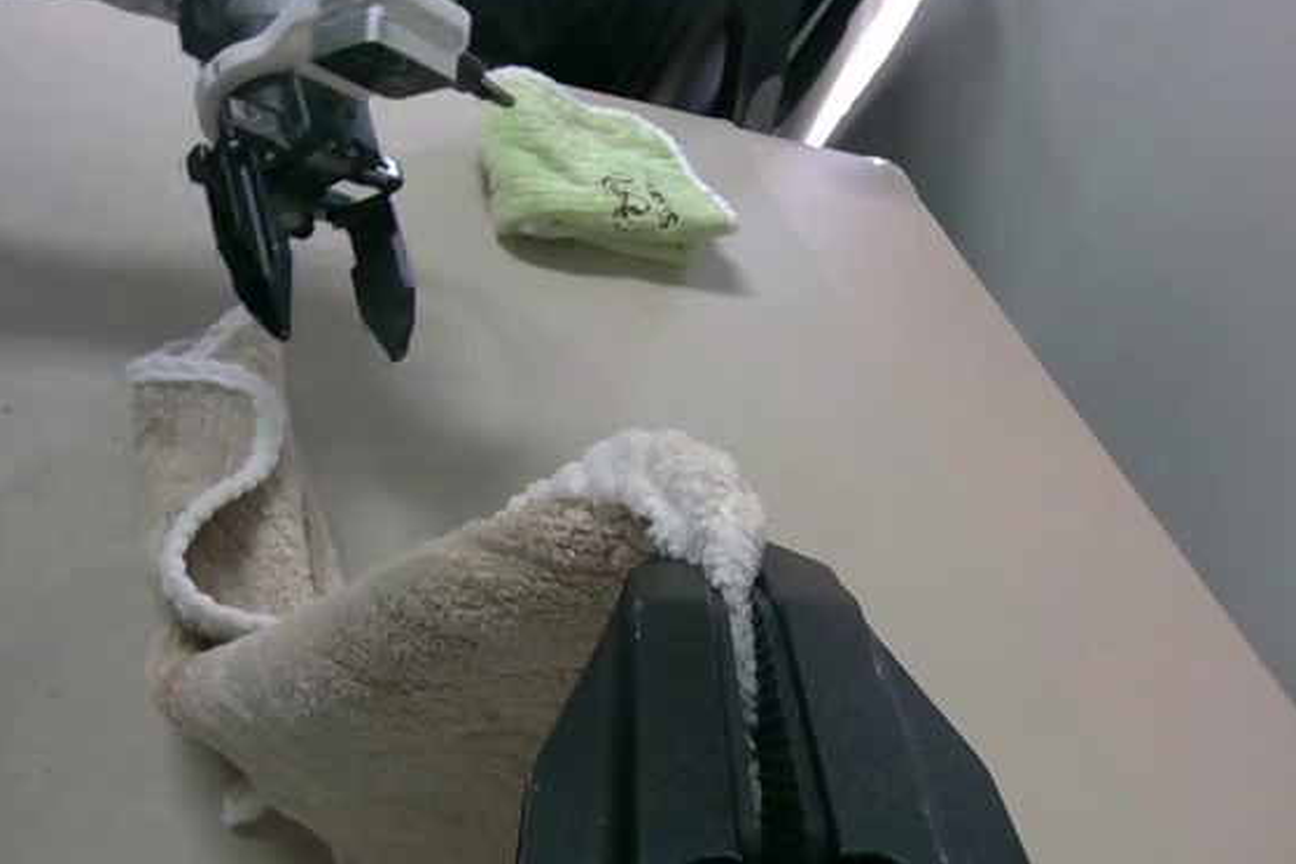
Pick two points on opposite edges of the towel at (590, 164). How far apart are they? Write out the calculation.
True size ≈ 15.7 cm
Edge pixels: (484, 147), (703, 183)
Size in the image = √((703 - 484)² + (183 - 147)²) = 222 px
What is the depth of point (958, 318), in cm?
75.4
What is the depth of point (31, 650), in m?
0.315
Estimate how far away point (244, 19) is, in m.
0.343
